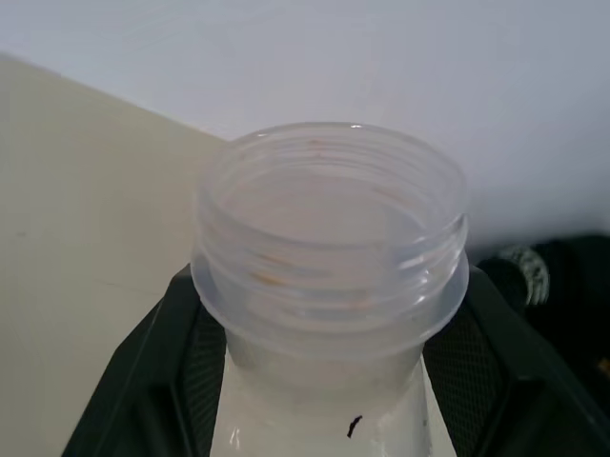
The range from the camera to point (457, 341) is 7 cm.
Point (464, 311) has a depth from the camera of 7 cm.
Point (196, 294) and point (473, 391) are 5 cm apart.
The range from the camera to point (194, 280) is 7 cm.
